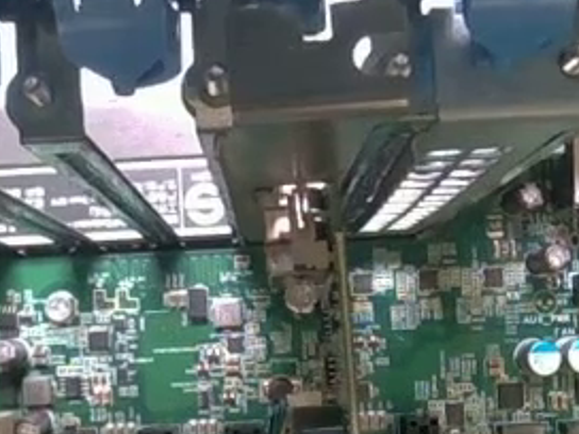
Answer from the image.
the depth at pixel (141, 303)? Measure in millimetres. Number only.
204
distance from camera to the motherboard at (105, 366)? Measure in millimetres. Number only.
201
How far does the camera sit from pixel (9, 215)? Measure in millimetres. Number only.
158
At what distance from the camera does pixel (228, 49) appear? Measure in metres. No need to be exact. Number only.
0.10
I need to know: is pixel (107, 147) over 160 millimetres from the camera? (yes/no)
No
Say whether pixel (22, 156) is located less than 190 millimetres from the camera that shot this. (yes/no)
Yes
